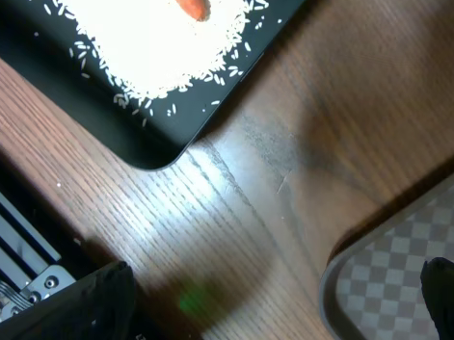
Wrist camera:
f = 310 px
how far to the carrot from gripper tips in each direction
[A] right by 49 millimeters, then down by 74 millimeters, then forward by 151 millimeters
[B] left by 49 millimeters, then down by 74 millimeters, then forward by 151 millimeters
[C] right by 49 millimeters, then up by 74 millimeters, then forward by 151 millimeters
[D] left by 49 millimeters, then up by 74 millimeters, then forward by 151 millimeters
D
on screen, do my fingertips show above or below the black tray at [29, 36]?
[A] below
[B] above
A
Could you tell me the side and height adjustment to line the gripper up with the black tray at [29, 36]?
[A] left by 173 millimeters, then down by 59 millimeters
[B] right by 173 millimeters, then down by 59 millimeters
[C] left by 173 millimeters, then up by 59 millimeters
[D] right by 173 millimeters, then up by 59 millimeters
C
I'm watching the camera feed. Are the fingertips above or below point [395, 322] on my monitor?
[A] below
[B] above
B
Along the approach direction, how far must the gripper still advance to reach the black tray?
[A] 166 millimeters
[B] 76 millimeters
A
